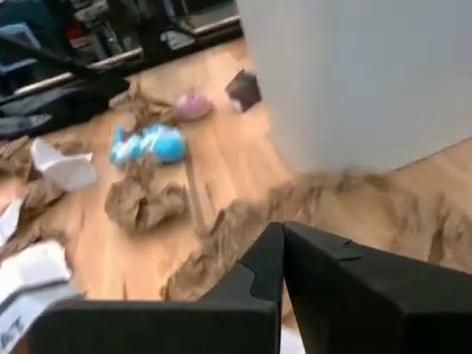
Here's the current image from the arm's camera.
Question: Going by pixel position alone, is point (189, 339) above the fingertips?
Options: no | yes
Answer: no

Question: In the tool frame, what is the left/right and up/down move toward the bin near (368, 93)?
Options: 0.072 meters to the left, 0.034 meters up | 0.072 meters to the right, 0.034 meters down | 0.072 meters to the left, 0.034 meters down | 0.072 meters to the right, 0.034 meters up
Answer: 0.072 meters to the right, 0.034 meters up

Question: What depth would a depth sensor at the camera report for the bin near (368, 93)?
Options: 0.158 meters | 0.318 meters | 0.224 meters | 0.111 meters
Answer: 0.224 meters

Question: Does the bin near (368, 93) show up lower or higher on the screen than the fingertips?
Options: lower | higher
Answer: higher

